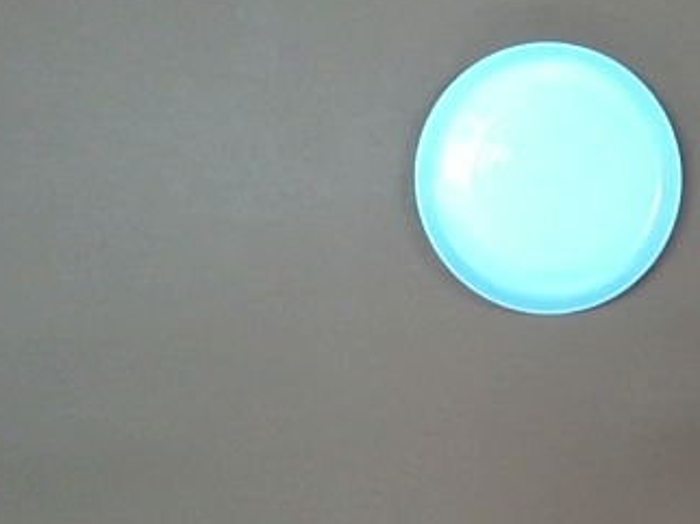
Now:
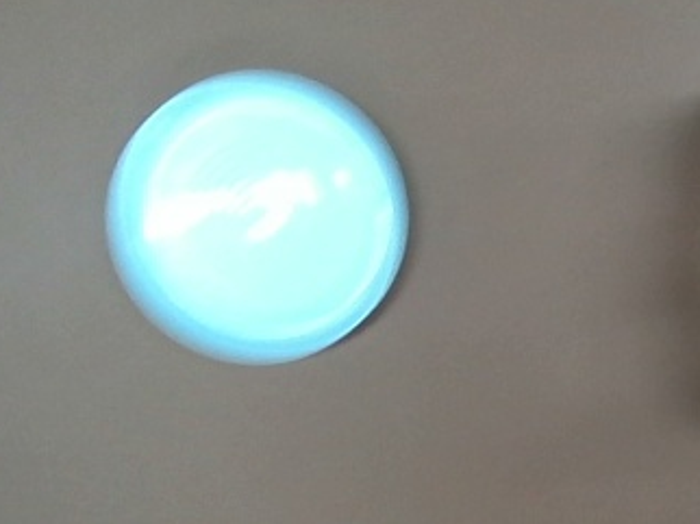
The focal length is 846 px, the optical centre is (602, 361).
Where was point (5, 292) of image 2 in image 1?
[306, 213]
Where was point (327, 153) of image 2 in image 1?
[618, 126]
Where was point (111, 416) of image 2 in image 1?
[376, 341]
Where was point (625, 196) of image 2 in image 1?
out of view
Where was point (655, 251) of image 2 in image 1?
out of view
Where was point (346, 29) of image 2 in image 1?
[656, 10]
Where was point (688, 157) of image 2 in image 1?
out of view
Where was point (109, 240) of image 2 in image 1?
[405, 178]
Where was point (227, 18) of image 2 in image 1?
out of view
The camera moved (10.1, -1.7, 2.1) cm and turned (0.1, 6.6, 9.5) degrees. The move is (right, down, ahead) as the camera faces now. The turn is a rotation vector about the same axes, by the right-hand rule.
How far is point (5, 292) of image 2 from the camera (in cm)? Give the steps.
Same point in image 1: (306, 213)
Lens distortion: too large to triangulate
Depth: about 55.4 cm
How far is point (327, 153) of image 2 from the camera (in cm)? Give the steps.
Same point in image 1: (618, 126)
Lens distortion: small
Without the rotation = (618, 126) rotated by (-0.1, -6.6, -9.5) degrees = (481, 135)
Parallax in x = 481 - 327 = 154 px
Pixels from centre = 481 - 602 = -121 px
Depth = (focal length * move right - pixels from centre * move ahead) / parallax = (846 * 10.1 - (-121) * 2.1) / 154 = (8544.6 - (-254.1)) / 154 = 8798.7 / 154 = 57.1 cm
